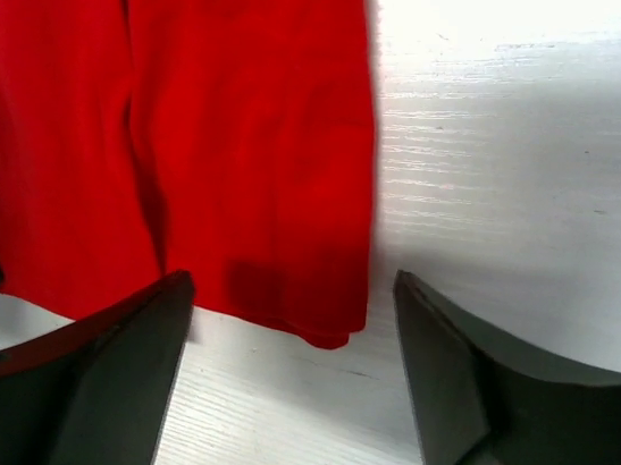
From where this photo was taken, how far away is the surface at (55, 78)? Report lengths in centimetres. 17.9 cm.
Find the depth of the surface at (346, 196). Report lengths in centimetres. Around 14.5 cm.
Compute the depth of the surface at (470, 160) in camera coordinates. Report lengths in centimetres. It's 12.9 cm away.
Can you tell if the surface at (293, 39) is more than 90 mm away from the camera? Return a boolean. True
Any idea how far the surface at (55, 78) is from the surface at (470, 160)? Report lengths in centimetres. They're about 16.4 cm apart.
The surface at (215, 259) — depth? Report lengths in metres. It's 0.178 m away.
